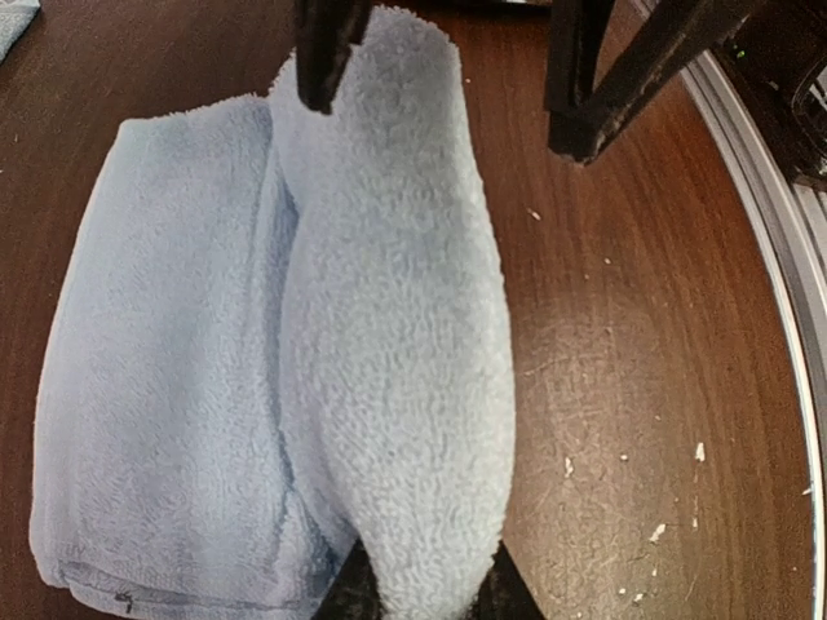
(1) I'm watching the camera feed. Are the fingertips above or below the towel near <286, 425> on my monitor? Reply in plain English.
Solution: The fingertips appear below the towel near <286, 425> in the image.
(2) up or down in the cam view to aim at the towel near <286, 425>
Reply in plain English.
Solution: Go up to aim at the towel near <286, 425>.
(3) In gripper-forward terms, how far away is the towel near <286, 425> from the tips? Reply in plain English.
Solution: About 1.6 centimeters along the axis.
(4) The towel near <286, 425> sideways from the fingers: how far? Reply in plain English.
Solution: It's 3.4 centimeters to the left.
